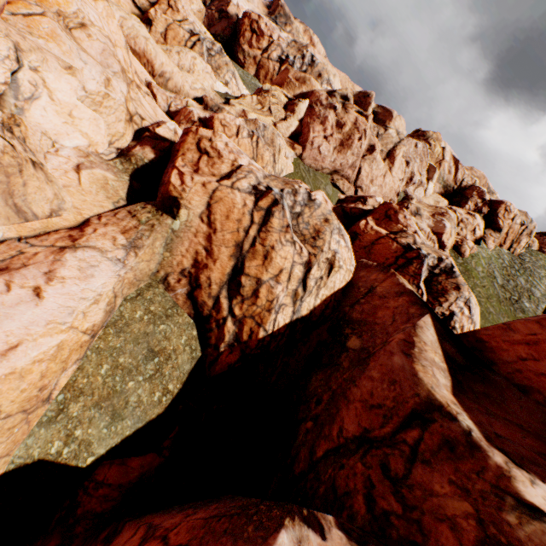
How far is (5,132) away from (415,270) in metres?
21.4

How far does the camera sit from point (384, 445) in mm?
8422

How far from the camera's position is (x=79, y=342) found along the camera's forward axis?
28.6 feet

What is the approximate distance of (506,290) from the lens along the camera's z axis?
34969mm

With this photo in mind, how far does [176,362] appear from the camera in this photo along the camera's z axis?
11.2m

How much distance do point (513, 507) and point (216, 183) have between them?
14.1m

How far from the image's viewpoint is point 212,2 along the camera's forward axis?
7388 centimetres

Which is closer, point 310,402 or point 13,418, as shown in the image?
point 13,418

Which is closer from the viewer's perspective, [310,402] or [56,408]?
[56,408]

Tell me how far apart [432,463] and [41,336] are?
11299 mm

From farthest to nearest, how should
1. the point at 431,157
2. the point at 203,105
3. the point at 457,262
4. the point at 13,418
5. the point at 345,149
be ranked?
the point at 431,157 → the point at 457,262 → the point at 345,149 → the point at 203,105 → the point at 13,418

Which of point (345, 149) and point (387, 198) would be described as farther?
point (387, 198)

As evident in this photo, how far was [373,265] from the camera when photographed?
17.6 metres

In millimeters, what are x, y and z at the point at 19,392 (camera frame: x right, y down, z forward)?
(-6486, 3041, 6977)

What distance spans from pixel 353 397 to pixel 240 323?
552cm

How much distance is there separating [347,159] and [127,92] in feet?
58.4

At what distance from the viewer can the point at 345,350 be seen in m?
13.6

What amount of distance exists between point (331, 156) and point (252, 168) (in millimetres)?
13286

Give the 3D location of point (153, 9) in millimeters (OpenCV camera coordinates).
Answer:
(-14699, -32507, 33719)

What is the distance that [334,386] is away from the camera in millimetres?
11828

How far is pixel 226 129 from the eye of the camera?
18391 millimetres

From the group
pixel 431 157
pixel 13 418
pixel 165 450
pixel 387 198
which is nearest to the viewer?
pixel 13 418

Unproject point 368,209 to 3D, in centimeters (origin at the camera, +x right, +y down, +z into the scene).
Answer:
(837, -554, 2381)
